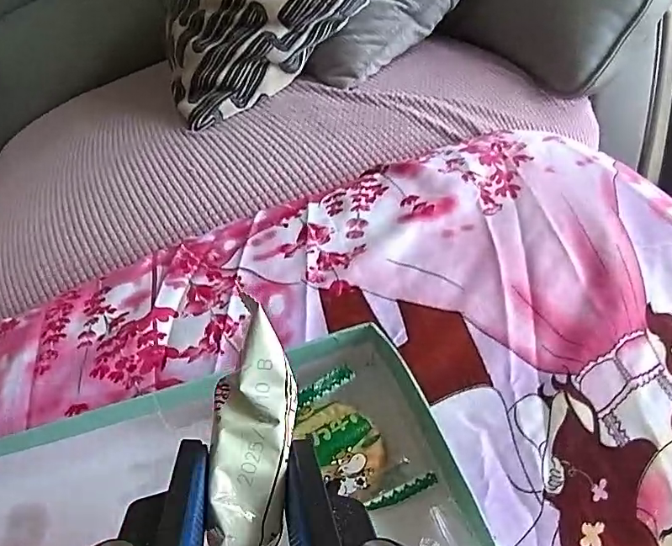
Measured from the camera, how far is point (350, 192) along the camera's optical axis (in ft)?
1.351

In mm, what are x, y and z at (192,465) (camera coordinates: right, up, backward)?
(-29, -41, -100)

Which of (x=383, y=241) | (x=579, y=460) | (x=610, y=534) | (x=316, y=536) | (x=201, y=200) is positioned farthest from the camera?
(x=201, y=200)

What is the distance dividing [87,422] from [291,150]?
0.308 metres

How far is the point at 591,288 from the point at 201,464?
0.273 m

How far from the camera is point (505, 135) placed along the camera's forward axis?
45.6 cm

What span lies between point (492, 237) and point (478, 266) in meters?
0.031

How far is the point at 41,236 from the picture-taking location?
17.50 inches

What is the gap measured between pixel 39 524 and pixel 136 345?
0.432 ft

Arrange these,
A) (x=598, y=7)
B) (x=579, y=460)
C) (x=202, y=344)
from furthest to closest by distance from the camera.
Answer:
(x=598, y=7) > (x=202, y=344) > (x=579, y=460)

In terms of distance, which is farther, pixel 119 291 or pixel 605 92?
pixel 605 92

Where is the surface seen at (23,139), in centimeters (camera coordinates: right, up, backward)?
(-49.6, 23.2, -71.4)

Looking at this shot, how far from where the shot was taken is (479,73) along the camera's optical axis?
55.0 centimetres

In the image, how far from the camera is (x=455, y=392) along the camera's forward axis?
0.865 ft

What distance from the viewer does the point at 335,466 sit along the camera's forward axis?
216mm

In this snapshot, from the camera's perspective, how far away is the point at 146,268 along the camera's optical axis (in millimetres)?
379

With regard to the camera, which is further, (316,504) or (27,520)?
(27,520)

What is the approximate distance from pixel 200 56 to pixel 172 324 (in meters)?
0.321

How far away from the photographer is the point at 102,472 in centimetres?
24.6

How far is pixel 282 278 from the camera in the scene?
1.138 ft

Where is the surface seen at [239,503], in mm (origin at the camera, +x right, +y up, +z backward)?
(-20, -50, -102)

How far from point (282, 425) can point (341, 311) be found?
0.207 meters

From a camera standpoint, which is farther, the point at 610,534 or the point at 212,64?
the point at 212,64
